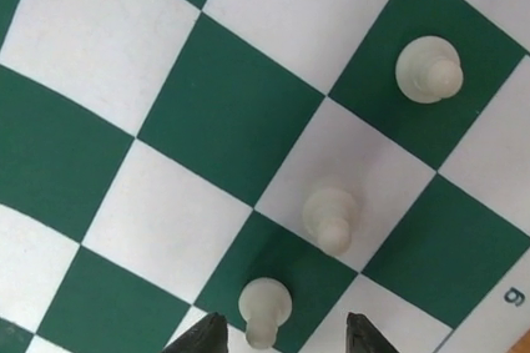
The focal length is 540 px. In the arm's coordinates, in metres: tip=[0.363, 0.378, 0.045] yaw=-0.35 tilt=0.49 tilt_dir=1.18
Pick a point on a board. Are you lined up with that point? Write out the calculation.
Board: pixel (71, 124)
Where the gripper would land: (286, 308)
Offset right in the image ≈ -0.056 m
Offset up in the image ≈ 0.053 m
Image right, in the arm's axes = (cos(yaw), sin(yaw)) = (cos(-0.35), sin(-0.35)) = (0.939, -0.343)
Image up, in the arm's axes = (-sin(yaw), cos(yaw)) = (0.343, 0.939)
Move = offset right * image right + offset up * image up = -0.056 * (0.939, -0.343) + 0.053 * (0.343, 0.939) = (-0.034, 0.069) m
Target = tip + move = (0.363, 0.378) + (-0.034, 0.069) = (0.329, 0.447) m
Length of the move = sqrt((-0.034)^2 + 0.069^2) = 0.077 m
Lined up (within 0.02 m)? 0.077 >= 0.02, so no
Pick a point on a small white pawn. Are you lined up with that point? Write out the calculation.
Small white pawn: pixel (427, 64)
Where the gripper would land: (286, 308)
Offset right in the image ≈ 0.035 m
Offset up in the image ≈ 0.068 m
Image right, in the arm's axes = (cos(yaw), sin(yaw)) = (cos(-0.35), sin(-0.35)) = (0.939, -0.343)
Image up, in the arm's axes = (-sin(yaw), cos(yaw)) = (0.343, 0.939)
Move = offset right * image right + offset up * image up = 0.035 * (0.939, -0.343) + 0.068 * (0.343, 0.939) = (0.056, 0.052) m
Target = tip + move = (0.363, 0.378) + (0.056, 0.052) = (0.419, 0.430) m
Length of the move = sqrt(0.056^2 + 0.052^2) = 0.076 m
Lined up (within 0.02 m)? 0.076 >= 0.02, so no
